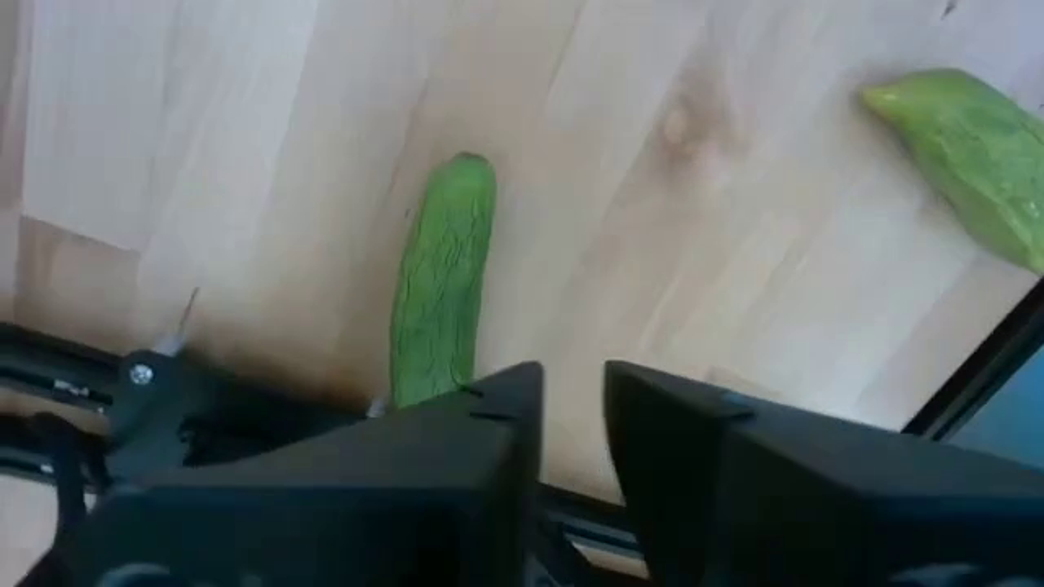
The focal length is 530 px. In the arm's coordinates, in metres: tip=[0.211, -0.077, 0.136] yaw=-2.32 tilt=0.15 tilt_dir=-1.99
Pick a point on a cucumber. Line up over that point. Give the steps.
Cucumber: at (447, 247)
Spot straight below the gripper: (505, 249)
Offset right in the image ≈ -0.027 m
Offset up in the image ≈ 0.008 m
Image right, in the arm's axes = (cos(yaw), sin(yaw)) = (cos(-2.32), sin(-2.32)) = (-0.681, -0.732)
Image up, in the arm's axes = (-sin(yaw), cos(yaw)) = (0.732, -0.681)
Move = offset right * image right + offset up * image up = -0.027 * (-0.681, -0.732) + 0.008 * (0.732, -0.681) = (0.024, 0.014) m
Goal = tip + move = (0.211, -0.077) + (0.024, 0.014) = (0.235, -0.063) m
Length of the move = sqrt(0.024^2 + 0.014^2) = 0.028 m
Lined up to begin with (within 0.02 m)? 0.028 >= 0.02, so no
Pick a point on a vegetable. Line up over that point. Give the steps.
Vegetable: at (973, 137)
Spot straight below the gripper: (505, 249)
Offset right in the image ≈ 0.187 m
Offset up in the image ≈ 0.051 m
Image right, in the arm's axes = (cos(yaw), sin(yaw)) = (cos(-2.32), sin(-2.32)) = (-0.681, -0.732)
Image up, in the arm's axes = (-sin(yaw), cos(yaw)) = (0.732, -0.681)
Move = offset right * image right + offset up * image up = 0.187 * (-0.681, -0.732) + 0.051 * (0.732, -0.681) = (-0.090, -0.172) m
Goal = tip + move = (0.211, -0.077) + (-0.090, -0.172) = (0.121, -0.249) m
Length of the move = sqrt((-0.090)^2 + (-0.172)^2) = 0.194 m
Lined up to begin with (within 0.02 m)? 0.194 >= 0.02, so no
